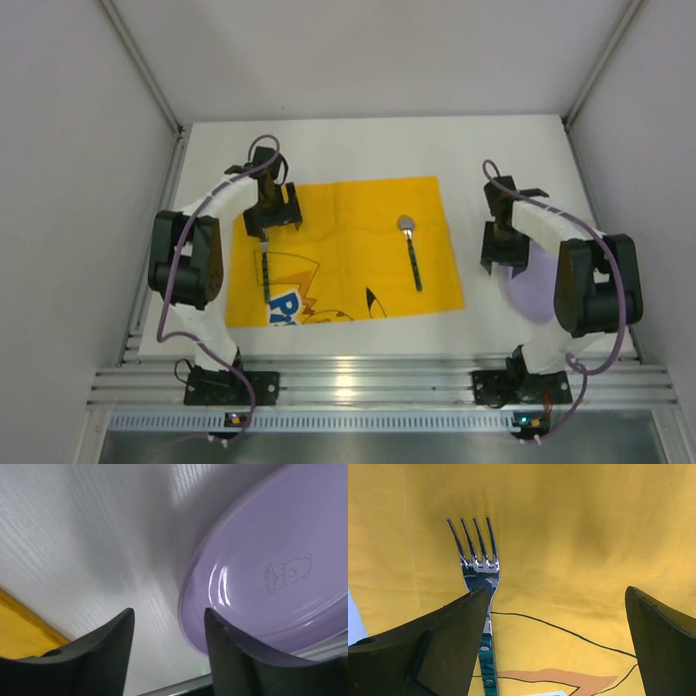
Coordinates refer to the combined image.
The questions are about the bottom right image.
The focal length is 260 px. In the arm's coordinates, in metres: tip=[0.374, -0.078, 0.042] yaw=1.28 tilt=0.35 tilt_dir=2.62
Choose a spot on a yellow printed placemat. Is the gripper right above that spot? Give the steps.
Yellow printed placemat: pixel (603, 481)
Going straight down, the gripper lands at: (552, 571)
Offset right in the image ≈ 0.028 m
Offset up in the image ≈ 0.059 m
Image right, in the arm's axes = (cos(yaw), sin(yaw)) = (cos(1.28), sin(1.28)) = (0.287, 0.958)
Image up, in the arm's axes = (-sin(yaw), cos(yaw)) = (-0.958, 0.287)
Move = offset right × image right + offset up × image up = 0.028 × (0.287, 0.958) + 0.059 × (-0.958, 0.287) = (-0.048, 0.044) m
Target = tip + move = (0.374, -0.078) + (-0.048, 0.044) = (0.326, -0.034) m
Length of the move = √((-0.048)² + 0.044²) = 0.065 m
Lined up (within 0.02 m)? 0.065 ≥ 0.02, so no
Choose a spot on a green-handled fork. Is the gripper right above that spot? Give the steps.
Green-handled fork: pixel (480, 579)
Going straight down, the gripper lands at: (552, 571)
Offset right in the image ≈ -0.047 m
Offset up in the image ≈ -0.003 m
Image right, in the arm's axes = (cos(yaw), sin(yaw)) = (cos(1.28), sin(1.28)) = (0.287, 0.958)
Image up, in the arm's axes = (-sin(yaw), cos(yaw)) = (-0.958, 0.287)
Move = offset right × image right + offset up × image up = -0.047 × (0.287, 0.958) + (-0.003) × (-0.958, 0.287) = (-0.011, -0.046) m
Target = tip + move = (0.374, -0.078) + (-0.011, -0.046) = (0.363, -0.124) m
Length of the move = √((-0.011)² + (-0.046)²) = 0.047 m
Lined up (within 0.02 m)? 0.047 ≥ 0.02, so no
